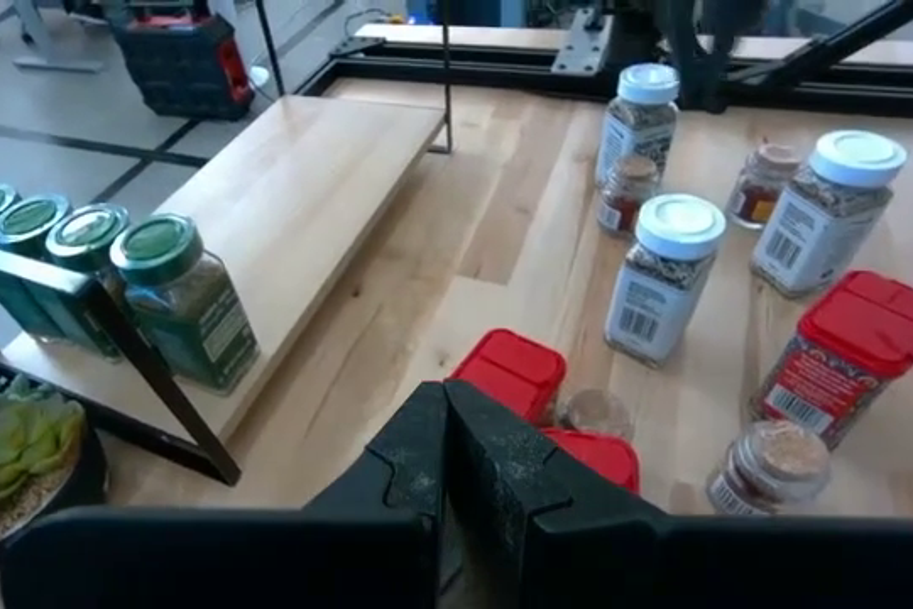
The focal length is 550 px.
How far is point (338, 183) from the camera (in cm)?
48.9
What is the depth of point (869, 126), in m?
0.53
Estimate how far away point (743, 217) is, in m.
0.45
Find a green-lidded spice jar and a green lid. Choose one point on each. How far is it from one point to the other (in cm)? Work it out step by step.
Green-lidded spice jar: pixel (185, 303), depth ≈ 28.3 cm
Green lid: pixel (158, 247), depth ≈ 27.5 cm
Difference in the image plane ≈ 3.0 cm
Depth difference = 28.3 − 27.5 = 0.8 cm
Distance = √(difference in the image plane² + depth difference²) = √(3.0² + 0.8²) = 3.1 cm
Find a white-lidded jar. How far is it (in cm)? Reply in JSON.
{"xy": [661, 278], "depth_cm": 31.8}
